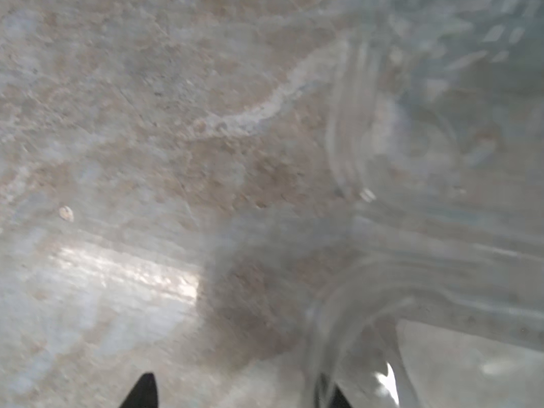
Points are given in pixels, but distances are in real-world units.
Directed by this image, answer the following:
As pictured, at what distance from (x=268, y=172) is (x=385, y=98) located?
49 millimetres

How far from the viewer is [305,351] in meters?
0.14

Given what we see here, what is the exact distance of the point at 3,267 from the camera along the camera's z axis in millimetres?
136

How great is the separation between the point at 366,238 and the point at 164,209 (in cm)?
7.9

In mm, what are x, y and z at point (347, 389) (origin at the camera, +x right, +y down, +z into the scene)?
(29, 69, 140)

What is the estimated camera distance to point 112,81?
127 mm

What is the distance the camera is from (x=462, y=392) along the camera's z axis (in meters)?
0.14

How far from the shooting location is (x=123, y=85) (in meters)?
0.13

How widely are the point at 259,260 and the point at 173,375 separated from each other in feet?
0.19

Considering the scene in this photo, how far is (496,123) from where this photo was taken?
0.13m

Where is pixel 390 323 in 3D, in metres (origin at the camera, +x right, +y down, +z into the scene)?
(0.045, 0.043, 0.137)

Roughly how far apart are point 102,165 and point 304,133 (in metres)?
0.08

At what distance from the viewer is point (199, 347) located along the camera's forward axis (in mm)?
138

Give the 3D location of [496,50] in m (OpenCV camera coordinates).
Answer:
(0.078, -0.050, 0.125)

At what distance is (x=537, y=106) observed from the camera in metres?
0.13

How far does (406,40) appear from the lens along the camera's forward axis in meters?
0.12

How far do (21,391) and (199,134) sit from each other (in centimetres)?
12.9

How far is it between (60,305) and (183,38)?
112 millimetres
